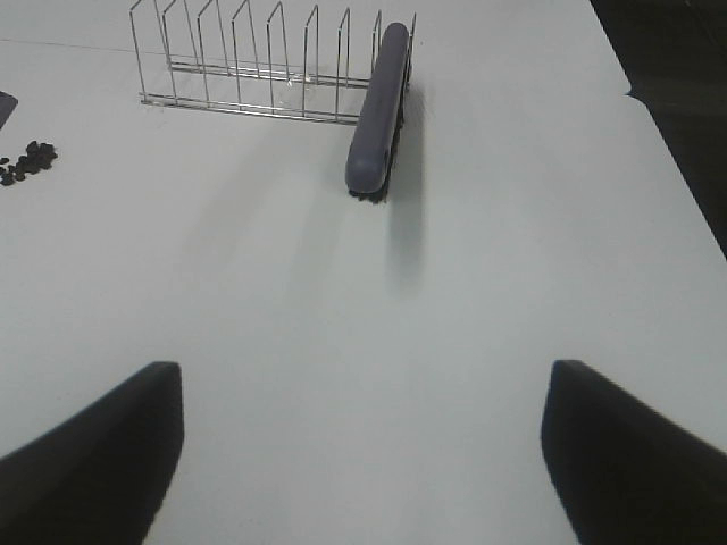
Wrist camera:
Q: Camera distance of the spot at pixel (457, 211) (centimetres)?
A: About 54.5 cm.
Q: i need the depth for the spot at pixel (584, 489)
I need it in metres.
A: 0.103 m or so.
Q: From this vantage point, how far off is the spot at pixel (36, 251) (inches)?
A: About 19.0 in from the camera.
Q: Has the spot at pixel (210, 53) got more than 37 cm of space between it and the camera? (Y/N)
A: Y.
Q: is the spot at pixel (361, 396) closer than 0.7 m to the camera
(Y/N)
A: Y.
